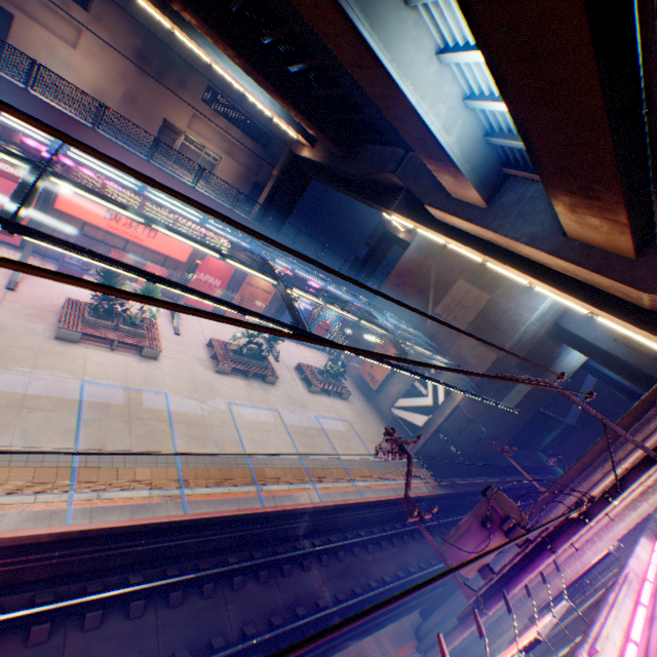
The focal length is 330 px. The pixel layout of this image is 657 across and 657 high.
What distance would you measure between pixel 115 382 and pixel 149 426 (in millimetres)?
2503

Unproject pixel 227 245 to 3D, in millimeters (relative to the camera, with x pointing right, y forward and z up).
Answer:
(-5204, 16906, 4253)

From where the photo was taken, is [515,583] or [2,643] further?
[2,643]

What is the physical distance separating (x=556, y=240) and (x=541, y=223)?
946 millimetres

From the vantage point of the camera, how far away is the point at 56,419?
10.4 m

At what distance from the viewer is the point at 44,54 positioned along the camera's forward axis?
27.0m

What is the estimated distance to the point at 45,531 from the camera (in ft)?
26.1

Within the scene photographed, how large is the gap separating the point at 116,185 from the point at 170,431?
1321 centimetres

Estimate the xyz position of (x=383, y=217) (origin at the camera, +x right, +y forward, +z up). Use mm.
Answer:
(6364, 38062, 12906)

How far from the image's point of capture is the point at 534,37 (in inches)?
208

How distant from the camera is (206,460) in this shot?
12.5m

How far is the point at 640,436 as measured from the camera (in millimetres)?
8977

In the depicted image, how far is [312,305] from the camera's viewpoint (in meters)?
27.3

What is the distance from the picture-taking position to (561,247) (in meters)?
11.1

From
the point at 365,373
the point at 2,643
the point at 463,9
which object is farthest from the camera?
the point at 365,373

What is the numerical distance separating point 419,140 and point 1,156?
11694mm

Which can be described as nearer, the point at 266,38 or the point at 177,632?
the point at 177,632

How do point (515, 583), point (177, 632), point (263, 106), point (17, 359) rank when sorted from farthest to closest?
point (263, 106)
point (17, 359)
point (177, 632)
point (515, 583)

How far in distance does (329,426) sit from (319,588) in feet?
28.2

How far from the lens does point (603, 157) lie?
6762 millimetres

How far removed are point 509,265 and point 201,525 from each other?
49.5 feet

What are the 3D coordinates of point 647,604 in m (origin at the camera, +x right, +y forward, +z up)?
(7.71, 7.95, -6.67)

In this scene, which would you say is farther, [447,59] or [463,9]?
[447,59]
